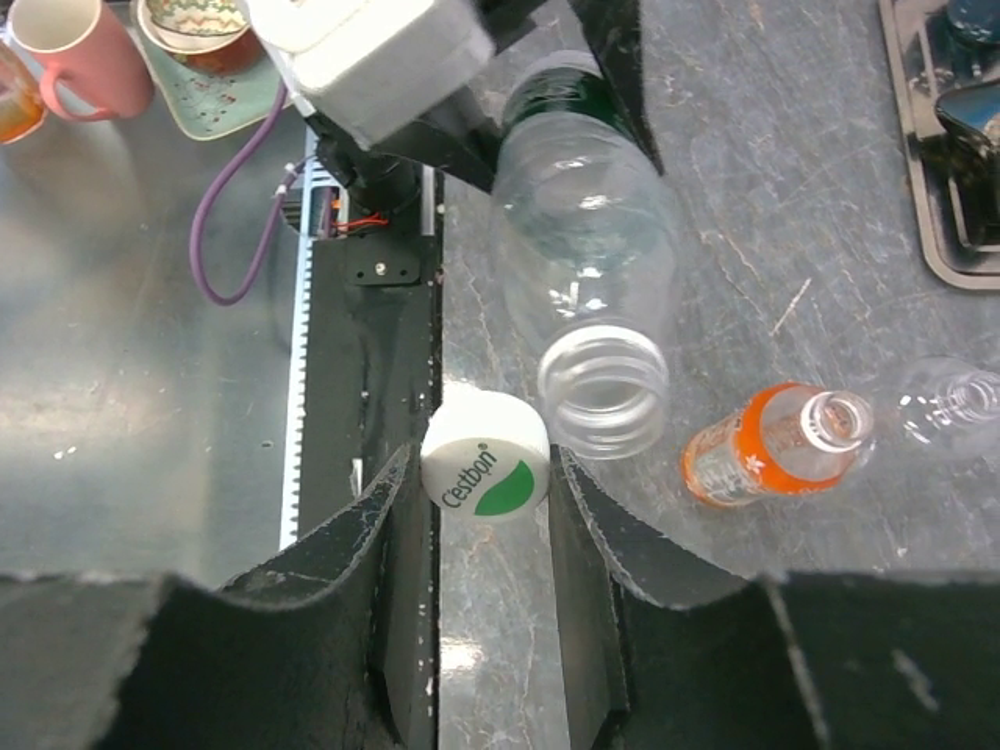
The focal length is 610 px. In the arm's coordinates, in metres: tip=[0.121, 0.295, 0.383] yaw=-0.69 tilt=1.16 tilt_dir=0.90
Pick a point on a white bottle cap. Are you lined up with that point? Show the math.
White bottle cap: at (485, 455)
Spot straight below the gripper: (489, 461)
Error right in the image: about 0.000 m
Error up in the image: about -0.001 m
Image right, in the arm's axes = (cos(yaw), sin(yaw)) = (cos(-0.69), sin(-0.69)) = (0.771, -0.637)
Image up, in the arm's axes = (-sin(yaw), cos(yaw)) = (0.637, 0.771)
Move = error right * image right + error up * image up = 0.000 * (0.771, -0.637) + (-0.001) * (0.637, 0.771) = (-0.001, -0.001) m
Goal = tip + move = (0.121, 0.295) + (-0.001, -0.001) = (0.120, 0.294) m
Length of the move = sqrt((-0.001)^2 + (-0.001)^2) = 0.001 m
Lined up (within 0.02 m)? 0.001 < 0.02, so yes
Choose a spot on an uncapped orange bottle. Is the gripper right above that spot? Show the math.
Uncapped orange bottle: at (766, 447)
Spot straight below the gripper: (489, 461)
Error right in the image: about 0.143 m
Error up in the image: about 0.036 m
Image right, in the arm's axes = (cos(yaw), sin(yaw)) = (cos(-0.69), sin(-0.69)) = (0.771, -0.637)
Image up, in the arm's axes = (-sin(yaw), cos(yaw)) = (0.637, 0.771)
Move = error right * image right + error up * image up = 0.143 * (0.771, -0.637) + 0.036 * (0.637, 0.771) = (0.133, -0.063) m
Goal = tip + move = (0.121, 0.295) + (0.133, -0.063) = (0.254, 0.232) m
Length of the move = sqrt(0.133^2 + (-0.063)^2) = 0.147 m
Lined up (within 0.02 m)? 0.147 >= 0.02, so no
